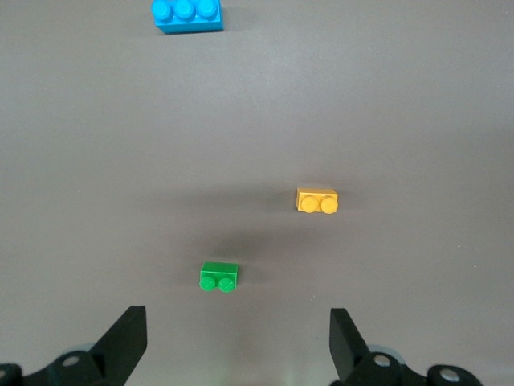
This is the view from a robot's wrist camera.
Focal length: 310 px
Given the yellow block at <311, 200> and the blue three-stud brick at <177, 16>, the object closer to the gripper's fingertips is the yellow block.
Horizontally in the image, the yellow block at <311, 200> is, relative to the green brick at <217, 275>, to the right.
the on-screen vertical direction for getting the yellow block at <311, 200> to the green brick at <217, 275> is down
